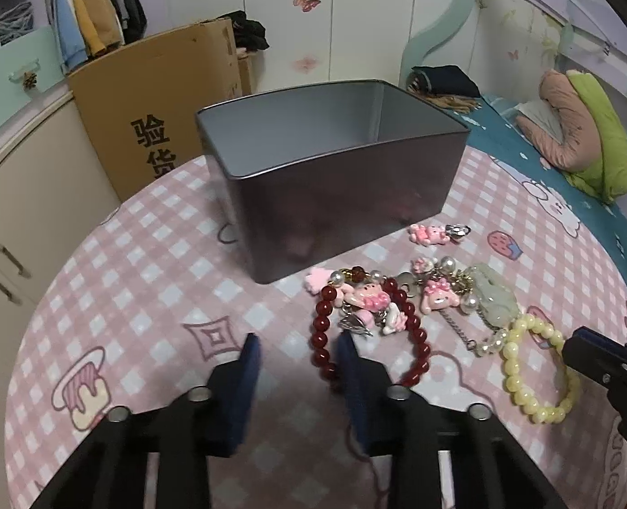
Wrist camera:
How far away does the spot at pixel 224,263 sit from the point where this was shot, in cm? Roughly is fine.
16
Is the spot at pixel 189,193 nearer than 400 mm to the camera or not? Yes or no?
Yes
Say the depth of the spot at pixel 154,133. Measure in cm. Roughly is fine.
64
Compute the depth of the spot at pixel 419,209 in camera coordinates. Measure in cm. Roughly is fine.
17
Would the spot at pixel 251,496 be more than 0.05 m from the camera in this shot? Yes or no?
Yes
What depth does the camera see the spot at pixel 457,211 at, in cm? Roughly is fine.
19
